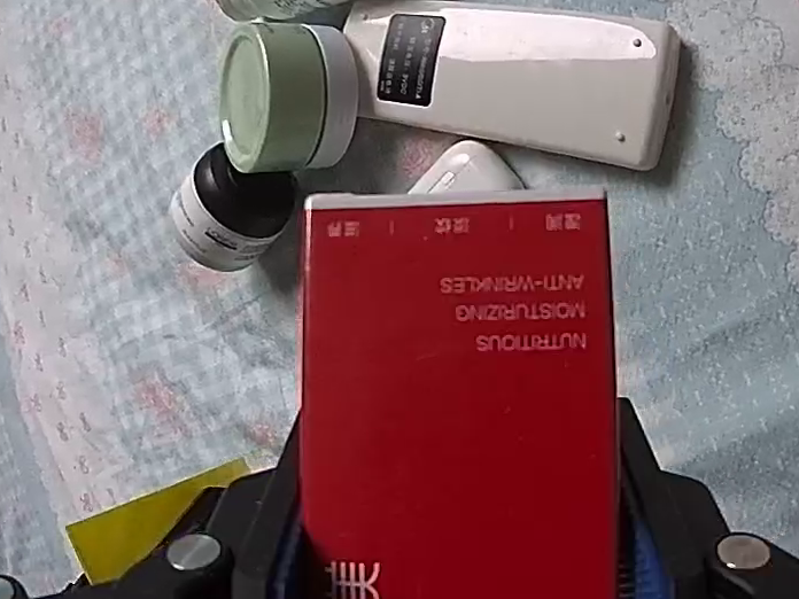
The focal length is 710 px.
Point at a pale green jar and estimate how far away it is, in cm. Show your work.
Location: (282, 93)
Opposite edges: (286, 23), (291, 172)
Span in the image = sqrt((291 - 286)^2 + (172 - 23)^2) = 149 px
Real span ≈ 7.0 cm
Depth = focal length * real span / span in the image = 710 * 7.0 / 149 = 33.4 cm
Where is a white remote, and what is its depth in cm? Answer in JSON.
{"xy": [519, 79], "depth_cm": 29.0}
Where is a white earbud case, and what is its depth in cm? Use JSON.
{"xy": [466, 171], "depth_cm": 30.5}
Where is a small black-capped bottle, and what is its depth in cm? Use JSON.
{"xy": [222, 219], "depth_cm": 32.7}
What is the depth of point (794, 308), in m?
0.248
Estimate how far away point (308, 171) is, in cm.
37.1
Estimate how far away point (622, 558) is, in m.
0.087
